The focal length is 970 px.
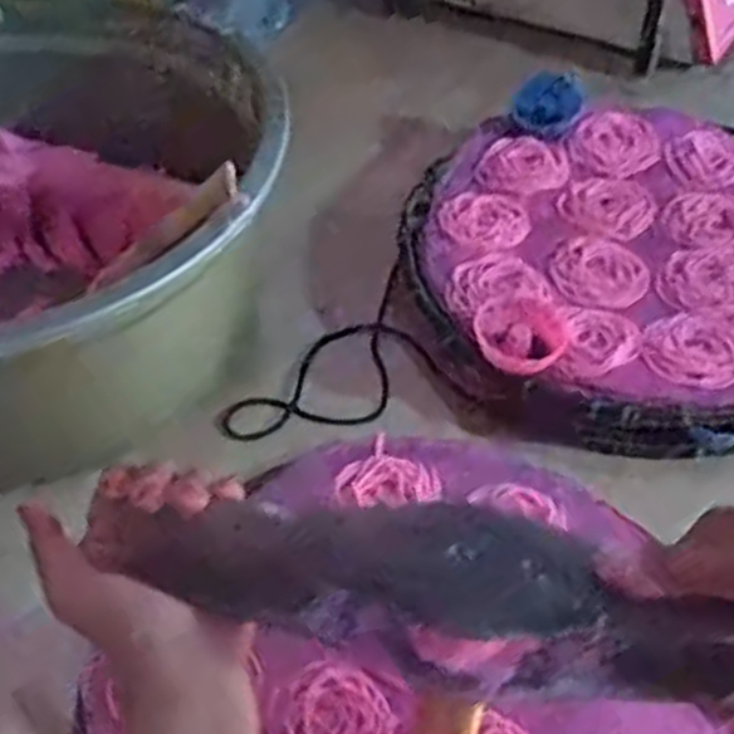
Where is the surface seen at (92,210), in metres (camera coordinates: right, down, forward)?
(-0.225, -0.127, 0.803)

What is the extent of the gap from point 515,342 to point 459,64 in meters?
0.497

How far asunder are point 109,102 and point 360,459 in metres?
0.383

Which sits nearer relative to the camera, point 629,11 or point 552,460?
point 552,460

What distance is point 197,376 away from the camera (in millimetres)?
714

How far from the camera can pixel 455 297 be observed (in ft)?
2.353

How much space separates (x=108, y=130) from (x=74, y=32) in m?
0.077

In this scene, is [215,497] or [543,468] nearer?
[215,497]

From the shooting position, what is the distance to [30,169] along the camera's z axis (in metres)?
0.798

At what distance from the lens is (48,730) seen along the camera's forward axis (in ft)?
1.704

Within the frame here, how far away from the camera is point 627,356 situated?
66.8cm

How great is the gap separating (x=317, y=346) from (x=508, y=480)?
19.0 centimetres

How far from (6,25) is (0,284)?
206 millimetres

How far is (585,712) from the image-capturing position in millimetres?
507

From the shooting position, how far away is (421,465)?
62.9 cm

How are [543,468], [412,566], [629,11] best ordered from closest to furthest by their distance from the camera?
[412,566], [543,468], [629,11]

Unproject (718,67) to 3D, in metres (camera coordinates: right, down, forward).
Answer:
(0.364, -0.308, 1.030)

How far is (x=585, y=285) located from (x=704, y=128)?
0.232 metres

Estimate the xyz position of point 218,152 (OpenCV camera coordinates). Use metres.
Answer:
(-0.122, -0.174, 0.808)

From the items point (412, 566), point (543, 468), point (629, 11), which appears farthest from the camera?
point (629, 11)

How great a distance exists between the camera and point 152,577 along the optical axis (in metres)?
0.440

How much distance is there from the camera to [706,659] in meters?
0.411

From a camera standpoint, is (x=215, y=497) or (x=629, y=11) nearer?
(x=215, y=497)
